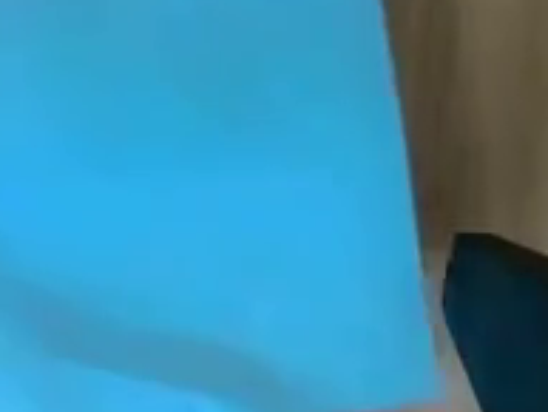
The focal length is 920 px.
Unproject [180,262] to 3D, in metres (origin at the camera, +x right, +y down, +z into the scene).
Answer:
(-0.011, 0.006, 0.107)

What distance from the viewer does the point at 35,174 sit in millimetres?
100

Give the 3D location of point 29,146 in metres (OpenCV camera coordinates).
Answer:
(-0.027, -0.006, 0.099)

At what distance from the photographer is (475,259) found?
112 millimetres

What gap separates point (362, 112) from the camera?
4.05 inches

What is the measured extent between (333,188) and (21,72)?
0.120 feet

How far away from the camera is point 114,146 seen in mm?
100

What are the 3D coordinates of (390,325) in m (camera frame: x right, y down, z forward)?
(0.013, 0.013, 0.114)

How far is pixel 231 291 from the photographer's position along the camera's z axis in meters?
0.109

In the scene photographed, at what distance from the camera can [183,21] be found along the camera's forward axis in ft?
0.315

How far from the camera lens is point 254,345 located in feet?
0.370

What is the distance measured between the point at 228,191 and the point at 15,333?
0.031 m

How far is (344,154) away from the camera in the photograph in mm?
104

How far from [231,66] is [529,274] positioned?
37mm

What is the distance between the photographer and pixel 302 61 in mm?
100

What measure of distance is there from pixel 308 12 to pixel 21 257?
0.138 feet
